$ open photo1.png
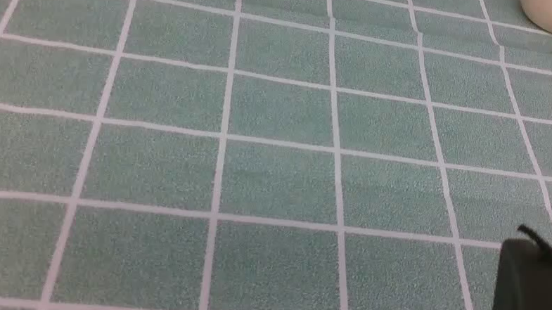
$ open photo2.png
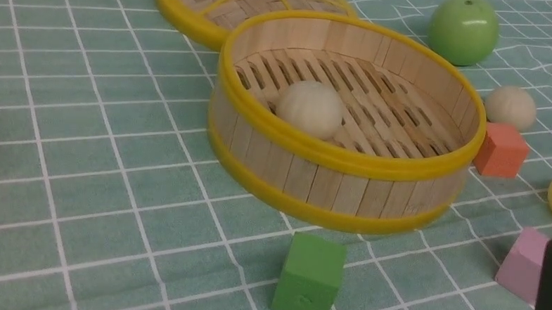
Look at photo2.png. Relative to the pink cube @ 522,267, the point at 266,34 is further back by 13.4 centimetres.
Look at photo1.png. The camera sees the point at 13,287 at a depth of 20.5 centimetres.
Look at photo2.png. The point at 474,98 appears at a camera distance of 52.2 centimetres.
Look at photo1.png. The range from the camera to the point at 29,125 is 24.5 centimetres.
